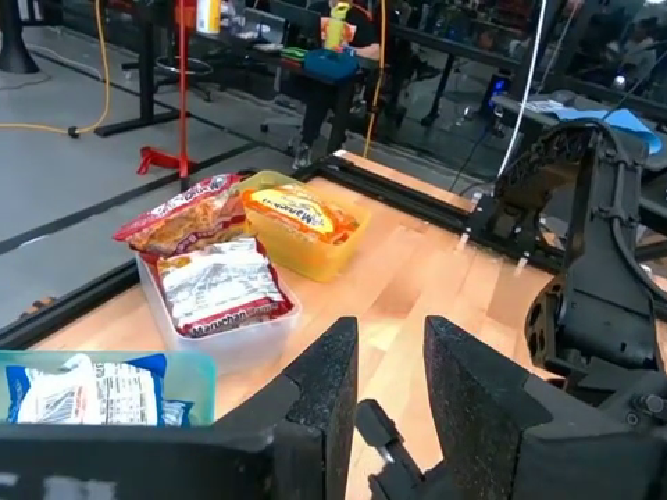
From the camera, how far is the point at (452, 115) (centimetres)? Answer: 374.0 cm.
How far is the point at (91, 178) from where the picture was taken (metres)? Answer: 2.220 m.
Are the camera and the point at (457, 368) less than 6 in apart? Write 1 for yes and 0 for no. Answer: 1
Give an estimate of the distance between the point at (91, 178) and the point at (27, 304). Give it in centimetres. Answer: 91.2 cm.
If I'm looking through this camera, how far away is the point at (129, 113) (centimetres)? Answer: 294.7 cm.
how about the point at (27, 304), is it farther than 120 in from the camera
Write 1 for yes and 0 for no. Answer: 0
